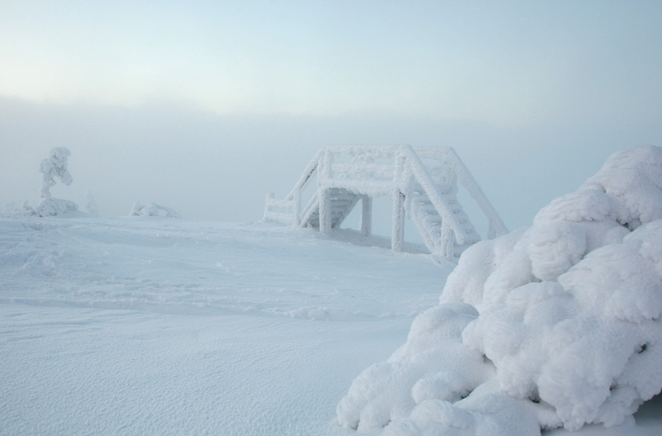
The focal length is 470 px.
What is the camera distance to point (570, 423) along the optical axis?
2104 mm

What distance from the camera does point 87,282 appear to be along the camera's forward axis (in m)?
6.32

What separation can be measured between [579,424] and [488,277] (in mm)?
1364

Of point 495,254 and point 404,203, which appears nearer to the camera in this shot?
point 495,254

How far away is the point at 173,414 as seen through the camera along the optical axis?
266 cm

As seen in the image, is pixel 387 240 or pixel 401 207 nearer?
pixel 401 207

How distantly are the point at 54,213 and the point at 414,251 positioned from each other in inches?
416

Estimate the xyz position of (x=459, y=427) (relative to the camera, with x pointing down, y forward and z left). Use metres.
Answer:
(0.92, 2.02, -0.57)

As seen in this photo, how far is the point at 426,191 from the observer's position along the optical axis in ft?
34.8

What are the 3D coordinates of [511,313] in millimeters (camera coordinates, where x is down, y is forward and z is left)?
(518, 2476, -984)

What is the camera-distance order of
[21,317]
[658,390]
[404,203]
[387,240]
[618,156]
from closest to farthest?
[658,390], [618,156], [21,317], [404,203], [387,240]

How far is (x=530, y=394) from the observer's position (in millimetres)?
2270

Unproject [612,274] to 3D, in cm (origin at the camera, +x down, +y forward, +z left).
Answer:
(30, 236, -148)

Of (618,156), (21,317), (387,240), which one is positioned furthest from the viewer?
(387,240)

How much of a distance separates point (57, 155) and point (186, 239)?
8.03 meters

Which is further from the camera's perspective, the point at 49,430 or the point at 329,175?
the point at 329,175

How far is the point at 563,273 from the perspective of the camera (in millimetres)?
2752

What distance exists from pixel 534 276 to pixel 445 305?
617 millimetres

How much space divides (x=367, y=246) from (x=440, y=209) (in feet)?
7.67

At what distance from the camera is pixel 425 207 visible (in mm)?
11106

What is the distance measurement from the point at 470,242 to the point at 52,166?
1265 centimetres

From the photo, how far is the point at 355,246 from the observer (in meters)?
11.3

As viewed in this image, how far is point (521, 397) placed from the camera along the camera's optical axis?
225 centimetres
